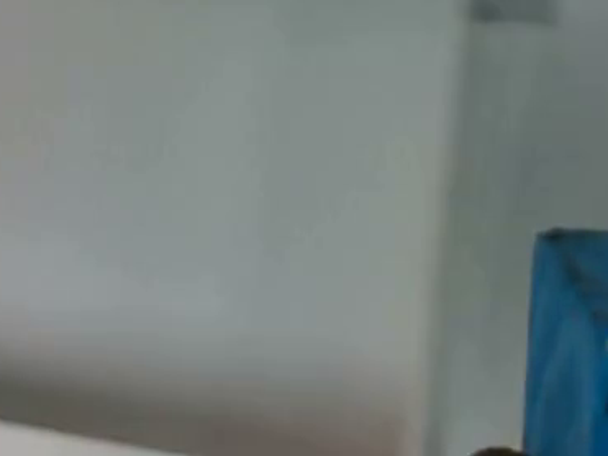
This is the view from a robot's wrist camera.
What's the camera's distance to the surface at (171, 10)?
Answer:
Approximately 0.354 m
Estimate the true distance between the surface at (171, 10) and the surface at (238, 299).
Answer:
Approximately 0.104 m
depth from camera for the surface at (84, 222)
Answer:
Approximately 0.354 m
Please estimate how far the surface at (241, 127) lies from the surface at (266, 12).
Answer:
Approximately 0.040 m
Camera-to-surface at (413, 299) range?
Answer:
Approximately 0.325 m
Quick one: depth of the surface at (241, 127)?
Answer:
Approximately 0.352 m
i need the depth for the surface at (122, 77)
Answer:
Approximately 0.364 m
